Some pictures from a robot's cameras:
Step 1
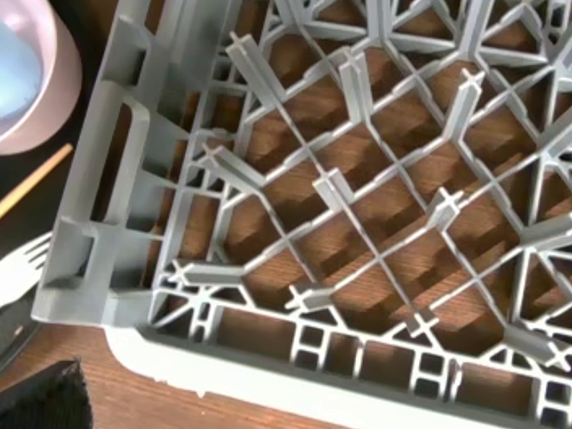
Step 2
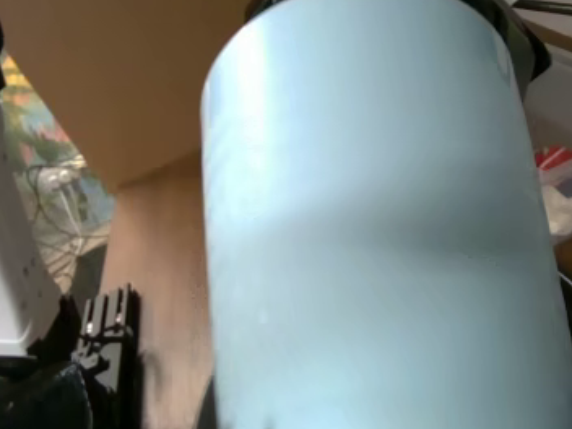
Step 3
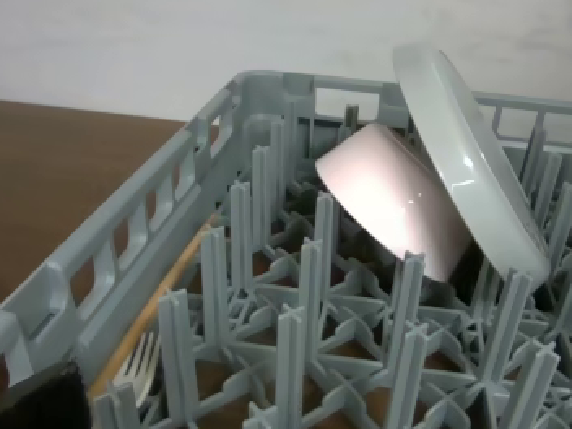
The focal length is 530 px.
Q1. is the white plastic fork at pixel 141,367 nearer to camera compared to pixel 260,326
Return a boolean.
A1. True

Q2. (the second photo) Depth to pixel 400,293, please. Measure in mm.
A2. It's 79 millimetres away.

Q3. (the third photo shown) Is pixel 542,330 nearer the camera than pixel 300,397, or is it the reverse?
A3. Pixel 300,397, it seems.

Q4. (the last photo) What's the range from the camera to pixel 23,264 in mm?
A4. I'd estimate 412 millimetres.

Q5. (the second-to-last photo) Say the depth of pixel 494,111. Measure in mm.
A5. I'd estimate 94 millimetres.

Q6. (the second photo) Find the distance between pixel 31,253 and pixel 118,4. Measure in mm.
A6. Looks like 459 millimetres.

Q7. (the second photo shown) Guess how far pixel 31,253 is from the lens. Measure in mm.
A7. Close to 439 millimetres.

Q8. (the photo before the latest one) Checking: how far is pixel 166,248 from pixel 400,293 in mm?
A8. Close to 658 millimetres.

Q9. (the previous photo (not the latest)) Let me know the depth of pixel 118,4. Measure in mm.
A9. It's about 758 millimetres away.

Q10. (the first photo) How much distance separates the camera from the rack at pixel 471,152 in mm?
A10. Somewhere near 308 millimetres.

